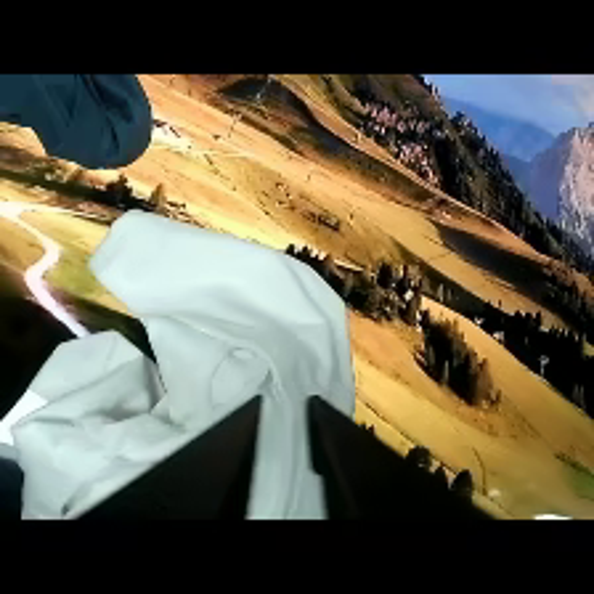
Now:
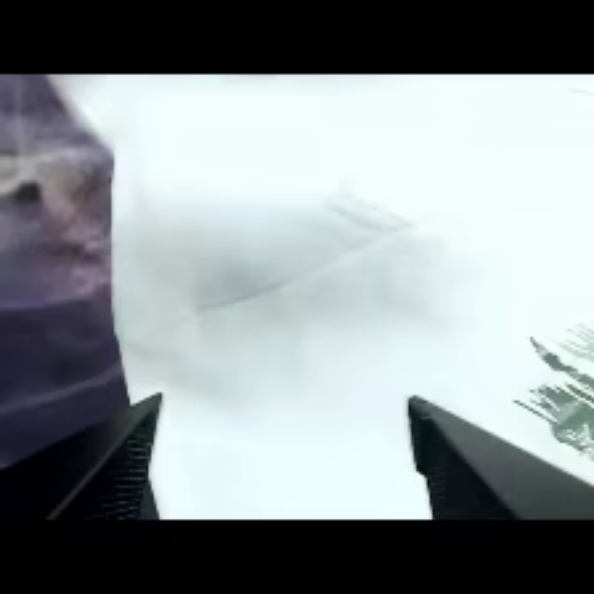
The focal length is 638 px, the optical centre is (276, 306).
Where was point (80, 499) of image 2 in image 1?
on the gripper
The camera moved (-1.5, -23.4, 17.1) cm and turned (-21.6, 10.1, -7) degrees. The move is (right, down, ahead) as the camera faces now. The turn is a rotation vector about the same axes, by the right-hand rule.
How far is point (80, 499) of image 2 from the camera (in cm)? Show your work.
Same point in image 1: it moves with the camera, so can't triangulate
Estimated depth ≈ 11.7 cm
